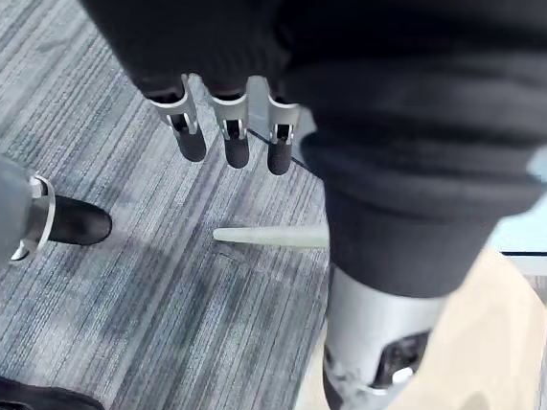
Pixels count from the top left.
Range to point (456,75), in centimetres?
about 3.9 centimetres
Range to point (48,169), in centimetres?
about 45.3 centimetres
Range to point (192,21), in centimetres?
about 4.8 centimetres
Range to point (169,401), in centimetres?
about 48.1 centimetres
